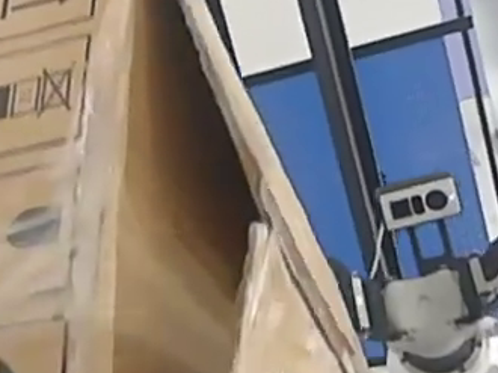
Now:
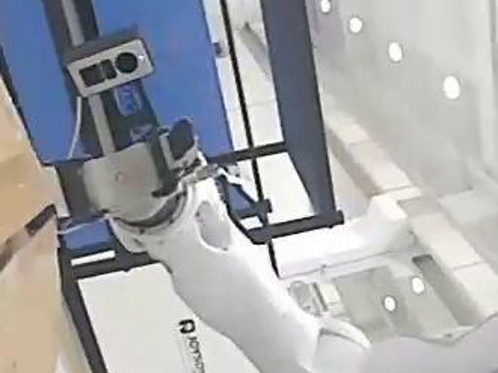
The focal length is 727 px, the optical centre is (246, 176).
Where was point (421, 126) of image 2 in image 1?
out of view
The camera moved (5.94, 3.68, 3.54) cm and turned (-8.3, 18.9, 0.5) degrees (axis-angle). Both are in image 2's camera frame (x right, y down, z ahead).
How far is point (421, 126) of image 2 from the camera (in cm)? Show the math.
Same point in image 1: out of view, so can't triangulate
Estimated depth ≈ 688.9 cm
